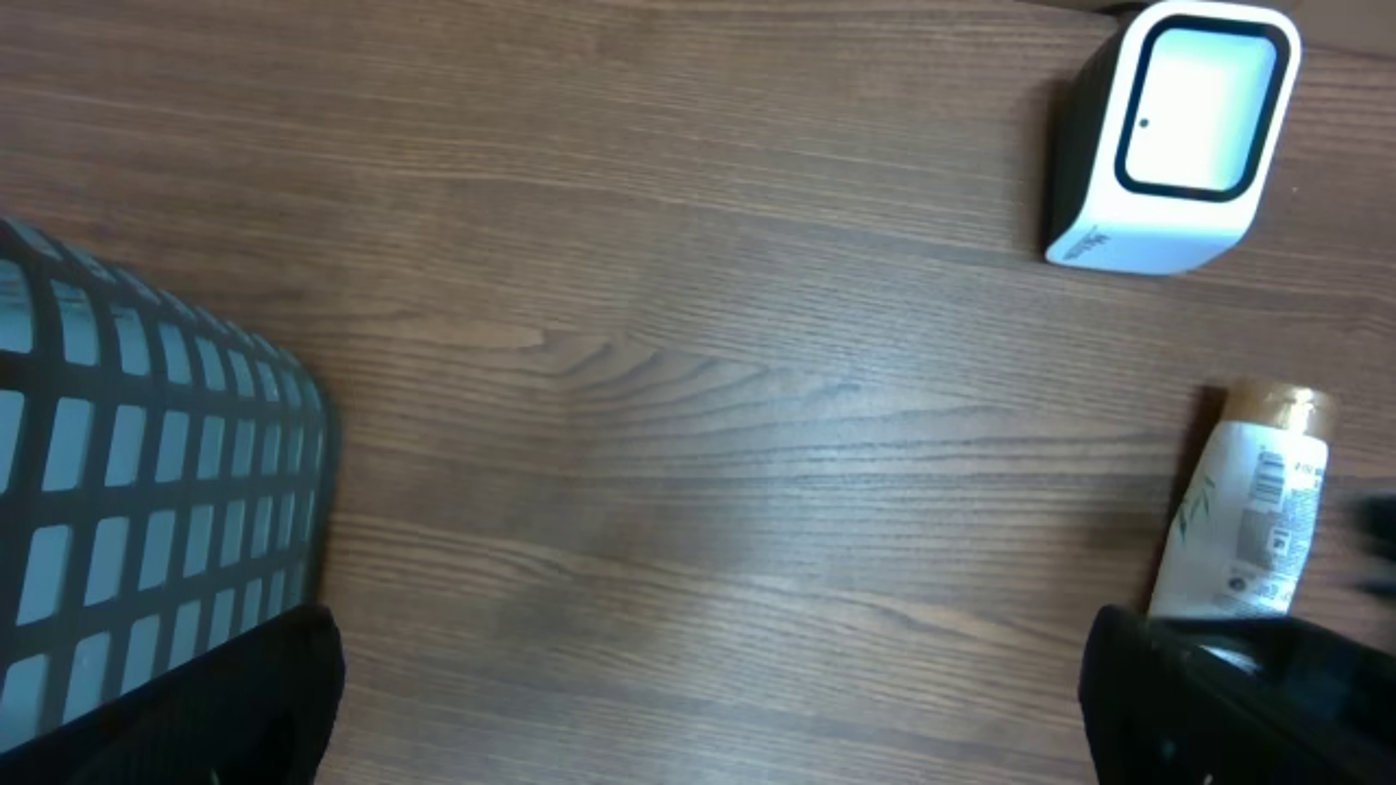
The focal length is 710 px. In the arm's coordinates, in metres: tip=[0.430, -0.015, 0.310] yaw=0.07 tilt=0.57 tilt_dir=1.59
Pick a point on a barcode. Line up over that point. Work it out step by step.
Barcode: pixel (1268, 489)
Spot straight below the gripper: (679, 514)
Gap right in the picture ≈ 0.311 m
Gap up in the picture ≈ 0.019 m
Picture right, in the arm's axes = (cos(yaw), sin(yaw)) = (cos(0.07), sin(0.07)) = (0.998, 0.070)
Picture up, in the arm's axes = (-sin(yaw), cos(yaw)) = (-0.070, 0.998)
Move = gap right × picture right + gap up × picture up = 0.311 × (0.998, 0.070) + 0.019 × (-0.070, 0.998) = (0.309, 0.041) m
Goal = tip + move = (0.430, -0.015) + (0.309, 0.041) = (0.739, 0.026) m
Distance to move = √(0.309² + 0.041²) = 0.312 m
Lined up already (within 0.02 m)? 0.312 ≥ 0.02, so no
